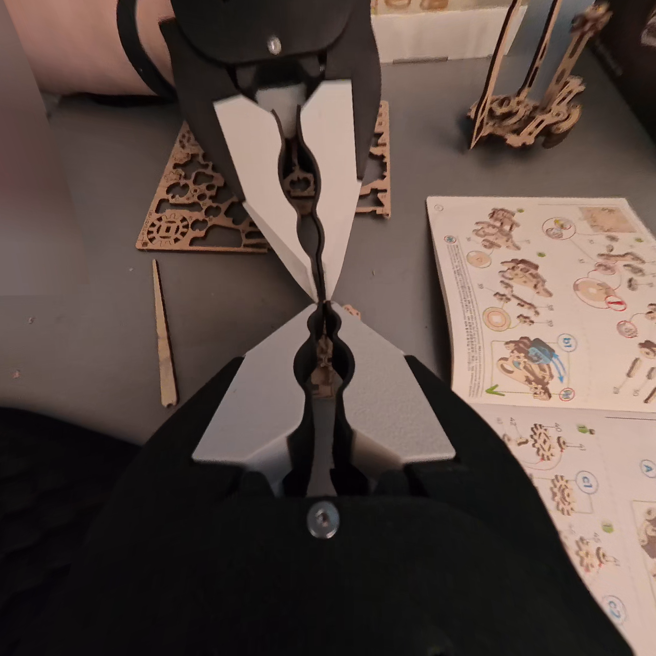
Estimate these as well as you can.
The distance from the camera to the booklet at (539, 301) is 15.9 centimeters.
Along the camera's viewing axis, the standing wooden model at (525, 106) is 21.4 centimeters out.
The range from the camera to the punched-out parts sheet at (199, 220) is 20.5 centimeters.
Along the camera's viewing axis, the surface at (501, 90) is 25.0 centimeters out.
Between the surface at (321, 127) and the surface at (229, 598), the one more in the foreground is the surface at (229, 598).
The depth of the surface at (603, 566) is 12.4 centimeters.
